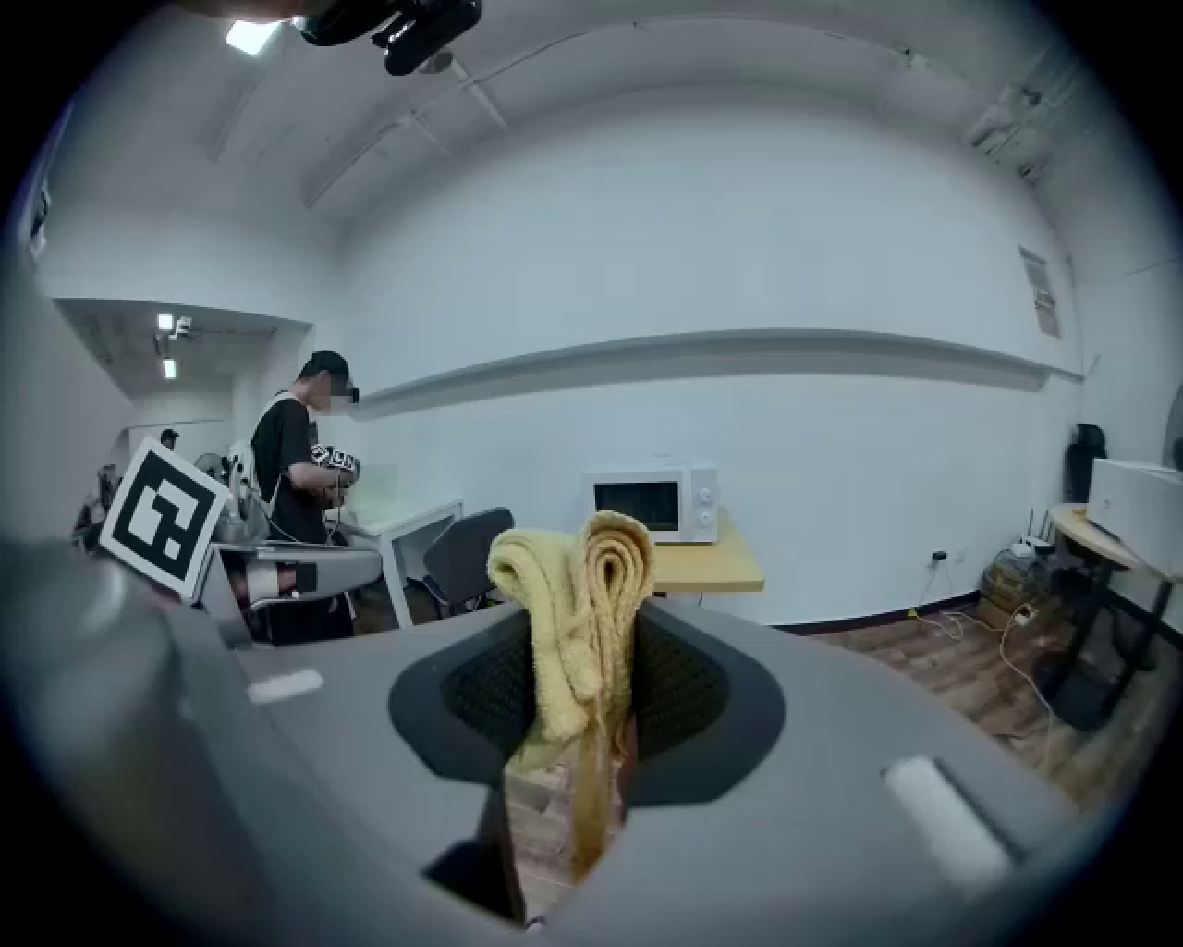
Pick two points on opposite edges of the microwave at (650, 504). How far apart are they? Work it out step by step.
Actual size: about 42.0 cm
Edge pixels: (588, 504), (718, 504)
Size in the image = 718 - 588 = 130 px
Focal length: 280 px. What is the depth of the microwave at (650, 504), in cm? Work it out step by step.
Distance = focal length * actual size / size in the image = 280 * 42.0 / 130 = 90.5 cm
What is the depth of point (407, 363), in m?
1.497
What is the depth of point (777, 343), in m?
1.054
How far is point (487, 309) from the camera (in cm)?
128.2
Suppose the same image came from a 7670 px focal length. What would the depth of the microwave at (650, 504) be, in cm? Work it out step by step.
Distance = focal length * actual size / size in the image = 7670 * 42.0 / 130 = 2478.0 cm
